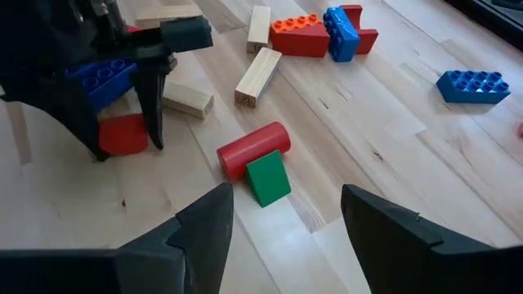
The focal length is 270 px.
Input: If only the right half of the picture were kept, would the red block seen at [122, 134] be cropped out?
Output: yes
Input: If the red block seen at [122, 134] drifted to the right in the image, would it gain clearance from the blue brick seen at [467, 86]?
Output: no
Input: If each object's y is its pixel distance from the top edge of the image, which is nearer zero, the blue brick seen at [467, 86] or the red block seen at [122, 134]?
Output: the blue brick
